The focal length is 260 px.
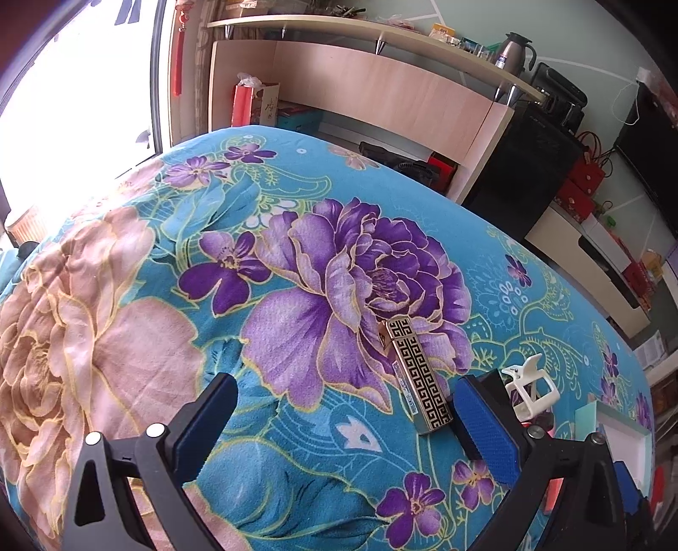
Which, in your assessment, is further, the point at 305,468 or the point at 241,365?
the point at 241,365

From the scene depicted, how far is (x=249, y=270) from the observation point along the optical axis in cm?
17.8

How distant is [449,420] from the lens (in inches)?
5.50

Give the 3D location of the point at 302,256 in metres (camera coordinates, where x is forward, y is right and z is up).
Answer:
(0.201, -0.032, 0.034)

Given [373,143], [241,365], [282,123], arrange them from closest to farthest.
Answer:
[241,365]
[282,123]
[373,143]

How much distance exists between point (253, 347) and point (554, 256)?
145.9 cm

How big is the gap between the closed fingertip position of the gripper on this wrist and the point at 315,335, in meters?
0.04

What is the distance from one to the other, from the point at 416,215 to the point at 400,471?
0.25m

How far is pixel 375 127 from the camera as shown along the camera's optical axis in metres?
1.27

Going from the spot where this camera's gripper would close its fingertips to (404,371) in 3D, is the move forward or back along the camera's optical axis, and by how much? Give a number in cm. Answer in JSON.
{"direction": "forward", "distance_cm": 2.4}

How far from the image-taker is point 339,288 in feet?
0.63

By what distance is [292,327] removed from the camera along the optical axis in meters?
0.17

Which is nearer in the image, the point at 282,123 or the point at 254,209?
the point at 254,209

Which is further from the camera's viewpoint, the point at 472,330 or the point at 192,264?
the point at 472,330

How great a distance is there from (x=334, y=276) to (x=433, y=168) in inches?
47.11

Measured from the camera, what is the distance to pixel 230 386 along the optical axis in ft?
0.32

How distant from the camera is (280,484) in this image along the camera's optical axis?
0.11m

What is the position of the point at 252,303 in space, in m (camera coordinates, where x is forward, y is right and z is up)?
(0.167, -0.061, -0.003)

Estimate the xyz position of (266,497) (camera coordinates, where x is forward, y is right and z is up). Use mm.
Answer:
(101, -40, -103)

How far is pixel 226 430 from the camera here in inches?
4.60

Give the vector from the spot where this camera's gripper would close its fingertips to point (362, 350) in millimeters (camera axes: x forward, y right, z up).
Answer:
(39, 12, 1)

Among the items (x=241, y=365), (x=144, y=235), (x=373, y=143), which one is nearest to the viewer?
(x=241, y=365)

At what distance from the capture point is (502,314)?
22.0cm

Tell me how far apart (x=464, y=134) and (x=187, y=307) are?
133.9 cm

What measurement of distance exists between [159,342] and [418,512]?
188mm

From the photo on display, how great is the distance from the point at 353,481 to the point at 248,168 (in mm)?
309

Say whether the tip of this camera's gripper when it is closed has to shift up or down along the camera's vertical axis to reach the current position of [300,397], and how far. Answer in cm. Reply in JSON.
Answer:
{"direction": "down", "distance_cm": 2.2}
